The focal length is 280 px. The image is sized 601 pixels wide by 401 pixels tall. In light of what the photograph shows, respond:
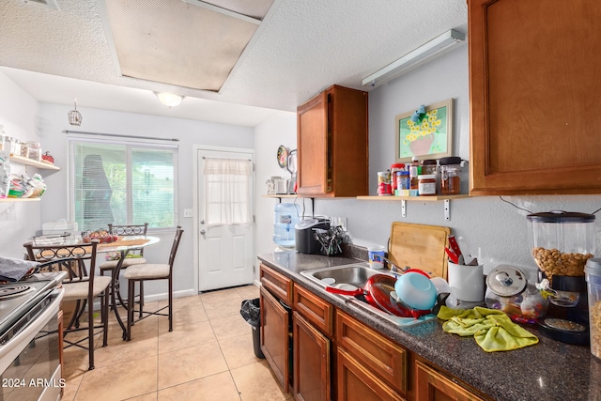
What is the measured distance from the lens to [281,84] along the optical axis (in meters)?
2.01

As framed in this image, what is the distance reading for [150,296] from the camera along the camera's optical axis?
3686 mm

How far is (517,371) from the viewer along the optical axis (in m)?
0.76

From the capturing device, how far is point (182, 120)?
152 inches

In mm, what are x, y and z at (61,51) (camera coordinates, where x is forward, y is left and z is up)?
(1511, 1293, 808)

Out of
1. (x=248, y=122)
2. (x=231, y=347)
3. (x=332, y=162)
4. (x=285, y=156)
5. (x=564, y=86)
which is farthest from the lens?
(x=248, y=122)

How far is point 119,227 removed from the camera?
11.1ft

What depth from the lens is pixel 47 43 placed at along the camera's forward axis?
4.71 ft

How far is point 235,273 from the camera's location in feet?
13.8

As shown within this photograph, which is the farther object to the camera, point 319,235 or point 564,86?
point 319,235

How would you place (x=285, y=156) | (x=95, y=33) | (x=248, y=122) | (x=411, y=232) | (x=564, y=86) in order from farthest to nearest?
(x=248, y=122) → (x=285, y=156) → (x=411, y=232) → (x=95, y=33) → (x=564, y=86)

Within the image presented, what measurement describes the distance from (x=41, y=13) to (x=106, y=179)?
8.84ft

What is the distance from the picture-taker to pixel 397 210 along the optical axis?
185cm

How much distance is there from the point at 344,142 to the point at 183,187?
2.67 meters

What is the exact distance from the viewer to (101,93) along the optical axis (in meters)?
2.89

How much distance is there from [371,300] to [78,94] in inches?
137

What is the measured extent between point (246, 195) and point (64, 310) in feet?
7.93

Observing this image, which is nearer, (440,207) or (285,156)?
(440,207)

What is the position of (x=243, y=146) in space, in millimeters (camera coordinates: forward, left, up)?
(4254, 865, 815)

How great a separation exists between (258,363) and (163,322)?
1.41 metres

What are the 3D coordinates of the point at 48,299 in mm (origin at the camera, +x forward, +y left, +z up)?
(1472, 1328, -519)

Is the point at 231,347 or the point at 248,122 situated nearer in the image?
the point at 231,347

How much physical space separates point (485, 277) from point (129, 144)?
12.9 ft
